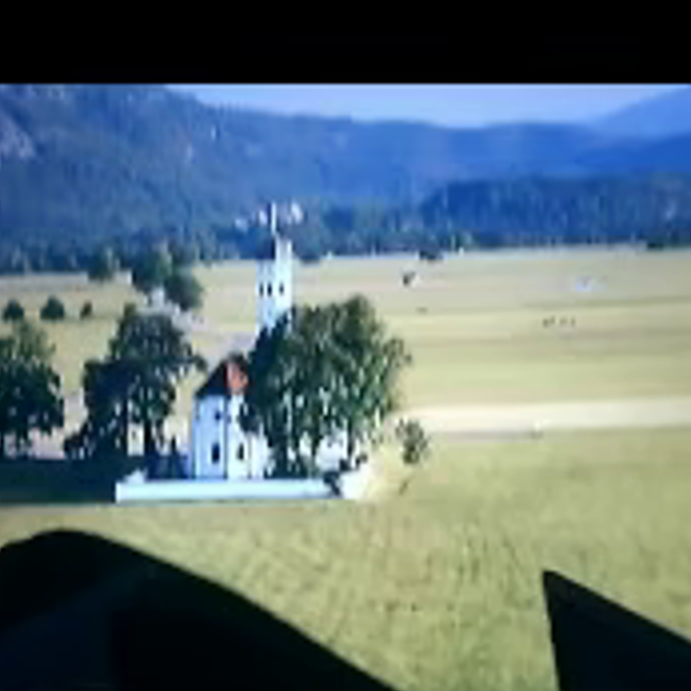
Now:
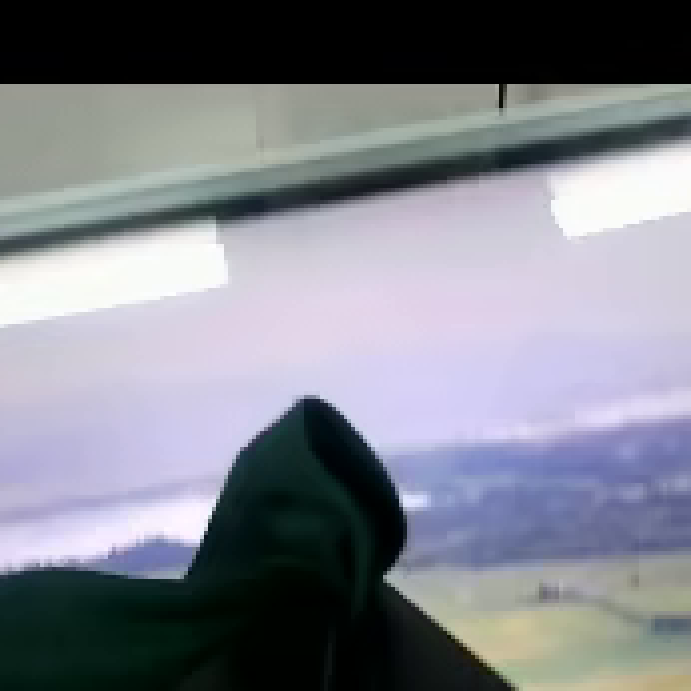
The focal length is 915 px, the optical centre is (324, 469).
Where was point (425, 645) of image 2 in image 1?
on the gripper
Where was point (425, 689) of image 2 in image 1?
on the gripper
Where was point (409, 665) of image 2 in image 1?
on the gripper
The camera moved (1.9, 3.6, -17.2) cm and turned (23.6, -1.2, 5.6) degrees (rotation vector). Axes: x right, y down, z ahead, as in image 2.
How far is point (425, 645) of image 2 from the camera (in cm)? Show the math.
In image 1: it moves with the camera, so can't triangulate
Depth by eye ≈ 12.8 cm
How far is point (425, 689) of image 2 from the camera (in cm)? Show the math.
In image 1: it moves with the camera, so can't triangulate
Depth by eye ≈ 11.2 cm
